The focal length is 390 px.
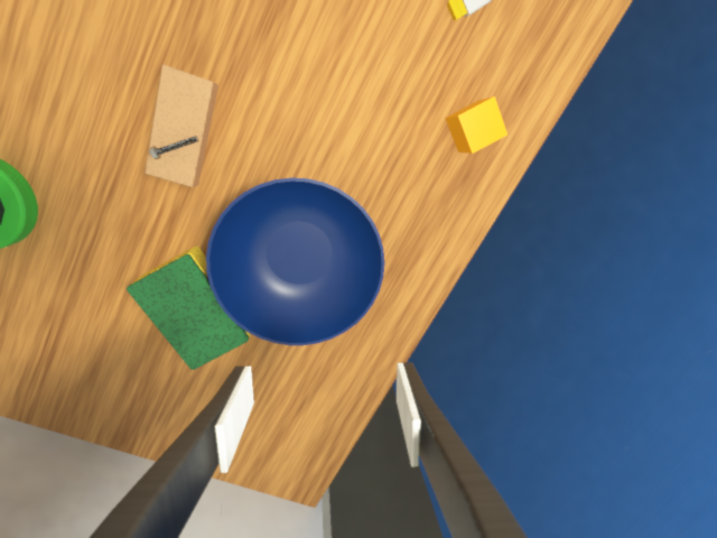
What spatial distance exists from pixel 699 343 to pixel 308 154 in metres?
0.47

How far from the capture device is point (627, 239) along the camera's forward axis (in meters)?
0.56

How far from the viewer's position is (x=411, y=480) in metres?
1.61

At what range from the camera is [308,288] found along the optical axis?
427 millimetres

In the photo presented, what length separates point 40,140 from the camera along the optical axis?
356 mm

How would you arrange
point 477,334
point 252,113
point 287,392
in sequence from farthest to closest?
point 477,334
point 287,392
point 252,113

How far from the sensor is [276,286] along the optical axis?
1.380 feet

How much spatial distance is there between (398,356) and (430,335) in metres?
0.50

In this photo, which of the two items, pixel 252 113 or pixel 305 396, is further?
pixel 305 396

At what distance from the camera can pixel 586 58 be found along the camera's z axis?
1.277 feet

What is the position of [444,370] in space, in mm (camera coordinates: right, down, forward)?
(186, 220, 836)

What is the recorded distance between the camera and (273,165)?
0.39 metres

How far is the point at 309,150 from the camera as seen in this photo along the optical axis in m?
0.39

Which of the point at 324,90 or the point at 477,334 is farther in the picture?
the point at 477,334

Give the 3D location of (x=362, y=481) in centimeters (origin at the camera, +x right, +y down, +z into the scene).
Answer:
(1.6, 87.3, 158.6)

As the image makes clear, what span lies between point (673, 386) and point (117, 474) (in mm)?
633

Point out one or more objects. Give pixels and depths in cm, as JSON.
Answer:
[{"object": "bolt", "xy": [171, 147], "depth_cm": 34.2}, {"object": "bowl", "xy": [295, 261], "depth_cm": 41.6}, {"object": "cube", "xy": [476, 126], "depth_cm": 36.1}, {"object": "sponge", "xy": [187, 309], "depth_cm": 38.5}, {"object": "box", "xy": [180, 122], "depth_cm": 34.5}]

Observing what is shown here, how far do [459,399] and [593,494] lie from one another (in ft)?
1.00
